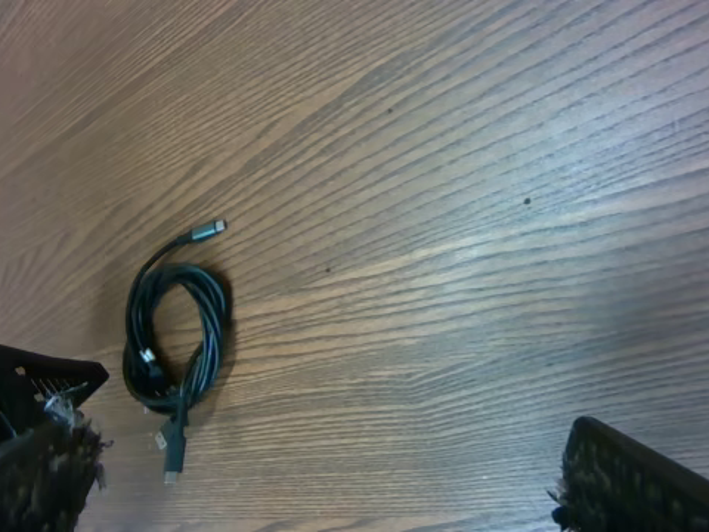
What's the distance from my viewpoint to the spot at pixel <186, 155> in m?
Its depth is about 0.379 m.
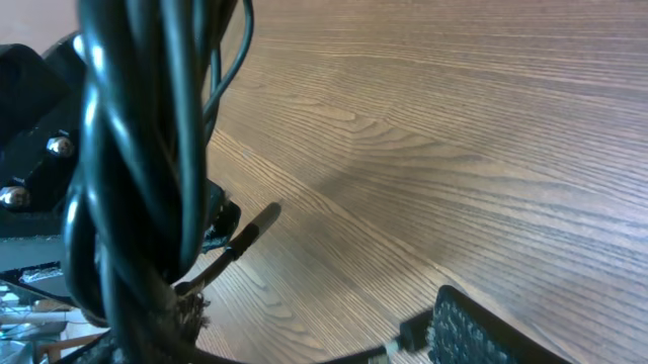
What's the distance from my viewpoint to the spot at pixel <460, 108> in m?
Its depth is about 0.368 m.
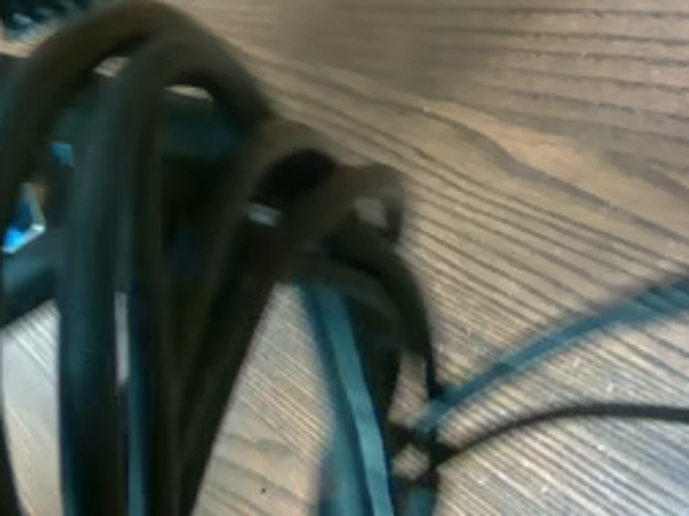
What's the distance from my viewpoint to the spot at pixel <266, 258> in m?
Its depth is about 0.116 m.
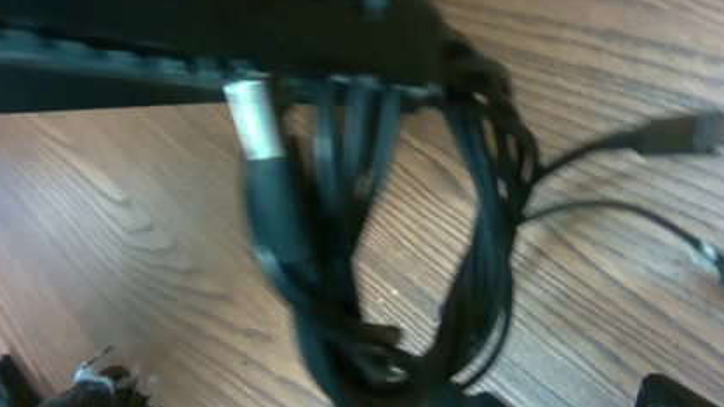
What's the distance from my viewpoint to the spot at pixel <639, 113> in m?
Its depth is about 0.271 m.
